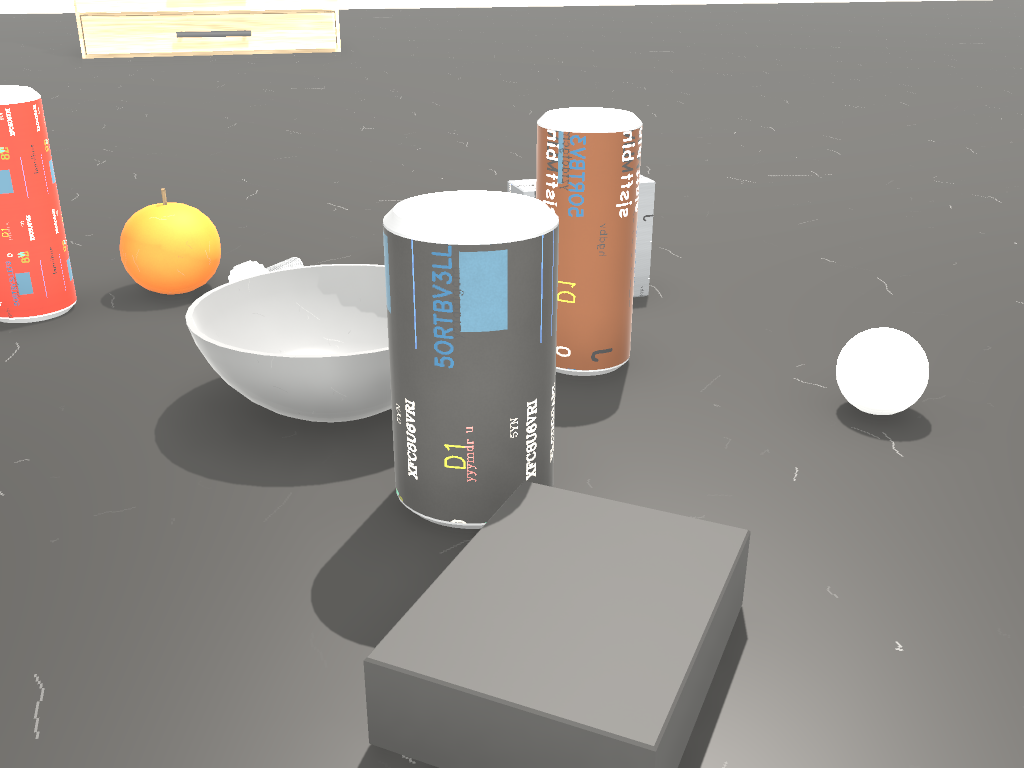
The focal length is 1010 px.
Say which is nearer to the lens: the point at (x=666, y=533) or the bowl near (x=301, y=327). point at (x=666, y=533)
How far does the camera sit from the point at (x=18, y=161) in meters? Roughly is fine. 0.58
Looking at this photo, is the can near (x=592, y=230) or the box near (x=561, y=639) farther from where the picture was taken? can
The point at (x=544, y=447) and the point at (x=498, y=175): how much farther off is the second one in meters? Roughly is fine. 0.61
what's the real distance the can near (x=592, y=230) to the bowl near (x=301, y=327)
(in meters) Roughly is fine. 0.17
